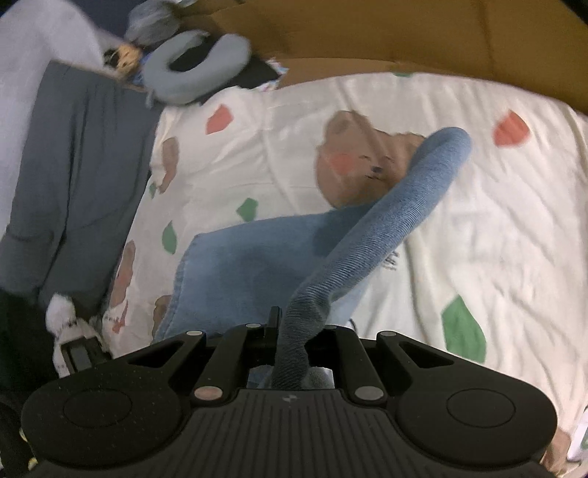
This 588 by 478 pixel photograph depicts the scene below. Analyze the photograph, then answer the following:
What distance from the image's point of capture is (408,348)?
0.261ft

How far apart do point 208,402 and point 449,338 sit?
294mm

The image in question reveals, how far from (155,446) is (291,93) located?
23.92 inches

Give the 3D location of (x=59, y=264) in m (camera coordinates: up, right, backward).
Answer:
(-0.039, -0.669, -0.573)

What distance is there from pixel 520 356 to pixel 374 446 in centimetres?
30.3

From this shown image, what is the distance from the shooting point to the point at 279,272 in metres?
0.379

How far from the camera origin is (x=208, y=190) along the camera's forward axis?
0.545 meters

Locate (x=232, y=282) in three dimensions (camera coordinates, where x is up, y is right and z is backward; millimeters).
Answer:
(-47, -95, -412)

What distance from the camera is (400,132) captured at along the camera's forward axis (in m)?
0.374

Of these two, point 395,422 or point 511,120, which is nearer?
point 395,422

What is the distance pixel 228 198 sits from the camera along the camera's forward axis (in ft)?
1.684

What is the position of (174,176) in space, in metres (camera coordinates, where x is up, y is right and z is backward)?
(0.185, -0.298, -0.625)

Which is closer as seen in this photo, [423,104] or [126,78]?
[423,104]

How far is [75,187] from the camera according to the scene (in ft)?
1.808

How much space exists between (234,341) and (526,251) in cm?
33.4

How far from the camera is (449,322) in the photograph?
272mm

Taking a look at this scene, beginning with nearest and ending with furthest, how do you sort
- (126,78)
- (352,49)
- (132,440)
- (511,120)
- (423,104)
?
(132,440)
(511,120)
(423,104)
(352,49)
(126,78)

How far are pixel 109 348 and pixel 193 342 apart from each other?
0.727 m

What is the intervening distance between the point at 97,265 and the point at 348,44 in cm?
85.7

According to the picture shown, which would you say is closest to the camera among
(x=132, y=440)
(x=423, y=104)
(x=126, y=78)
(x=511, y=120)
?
(x=132, y=440)

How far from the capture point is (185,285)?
0.438 metres

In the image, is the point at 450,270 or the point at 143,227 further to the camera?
the point at 143,227

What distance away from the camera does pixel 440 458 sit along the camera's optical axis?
0.117ft
